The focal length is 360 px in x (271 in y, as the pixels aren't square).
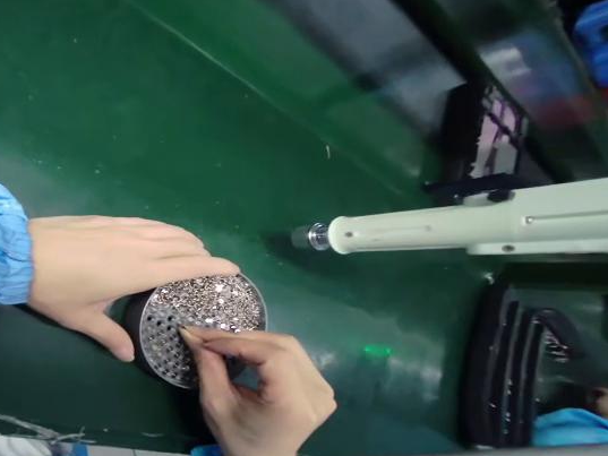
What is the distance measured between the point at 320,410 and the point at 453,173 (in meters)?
0.49

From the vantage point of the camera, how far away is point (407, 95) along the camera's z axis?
0.59 metres

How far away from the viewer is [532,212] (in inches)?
10.12

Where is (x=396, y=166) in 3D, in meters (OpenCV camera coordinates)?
(0.090, -0.090, 0.538)

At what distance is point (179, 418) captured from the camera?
24.7cm

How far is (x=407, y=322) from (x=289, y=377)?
34.6 centimetres

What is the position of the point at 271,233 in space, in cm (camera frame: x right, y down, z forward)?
(-2.5, 0.6, 35.5)

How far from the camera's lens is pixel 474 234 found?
26.4 centimetres

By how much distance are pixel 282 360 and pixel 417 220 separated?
136 mm

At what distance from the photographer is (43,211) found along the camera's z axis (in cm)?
18.6

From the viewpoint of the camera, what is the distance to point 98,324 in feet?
0.58

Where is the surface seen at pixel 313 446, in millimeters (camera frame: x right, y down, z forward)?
(16, 273, 367)

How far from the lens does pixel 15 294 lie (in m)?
0.13

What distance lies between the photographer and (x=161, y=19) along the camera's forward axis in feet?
0.96

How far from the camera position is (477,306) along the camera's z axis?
2.268ft
